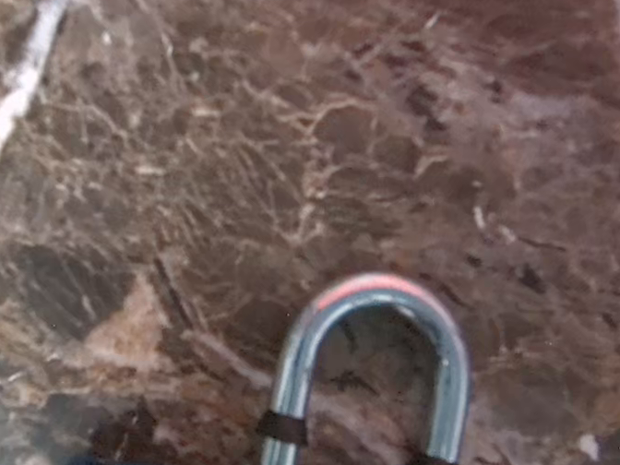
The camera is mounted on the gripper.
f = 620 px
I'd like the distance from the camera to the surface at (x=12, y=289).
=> 96 mm
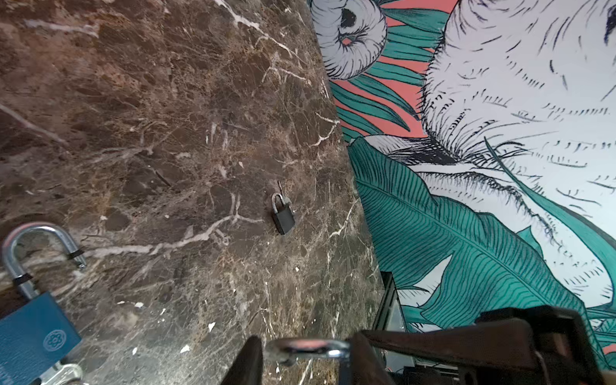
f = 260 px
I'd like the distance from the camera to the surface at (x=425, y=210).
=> 651 mm
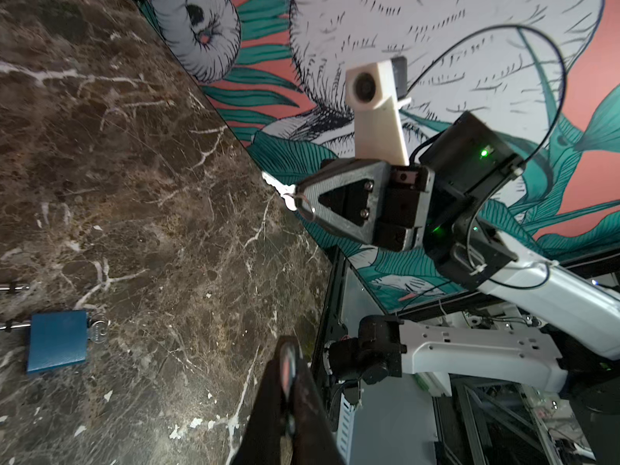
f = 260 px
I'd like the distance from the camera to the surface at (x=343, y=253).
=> 771 mm
